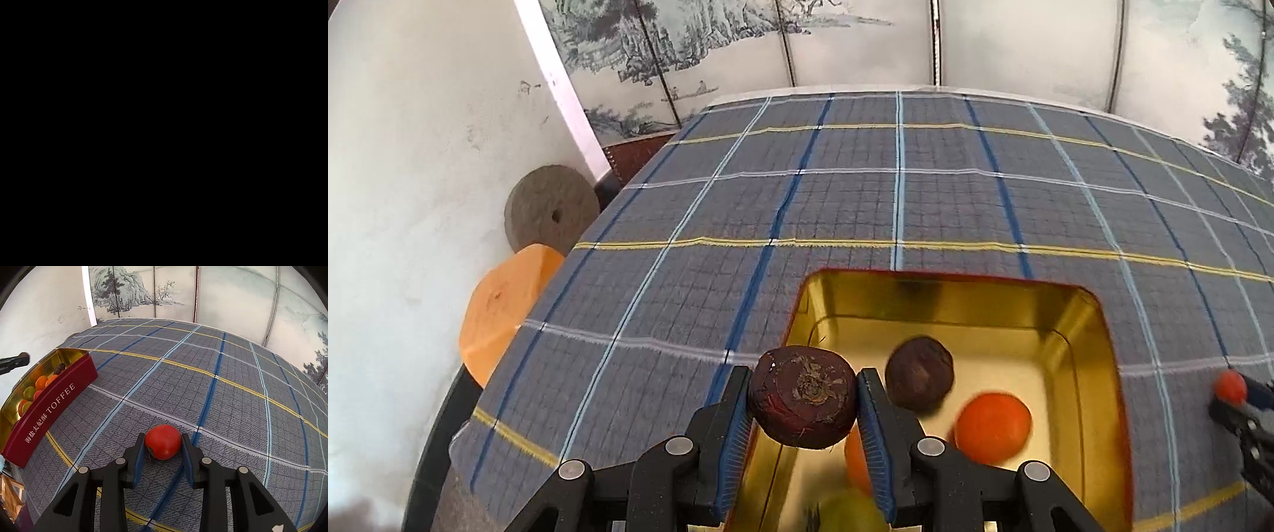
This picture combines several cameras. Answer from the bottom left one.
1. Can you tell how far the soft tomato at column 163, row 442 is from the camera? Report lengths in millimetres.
Looks like 96 millimetres.
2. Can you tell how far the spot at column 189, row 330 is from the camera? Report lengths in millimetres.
Looks like 359 millimetres.
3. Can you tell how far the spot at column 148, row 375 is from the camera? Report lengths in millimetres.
Looks like 198 millimetres.
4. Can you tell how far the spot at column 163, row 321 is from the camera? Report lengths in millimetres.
Looks like 443 millimetres.
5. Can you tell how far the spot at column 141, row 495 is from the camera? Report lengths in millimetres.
Looks like 91 millimetres.
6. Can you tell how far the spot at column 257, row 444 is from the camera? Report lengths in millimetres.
Looks like 118 millimetres.
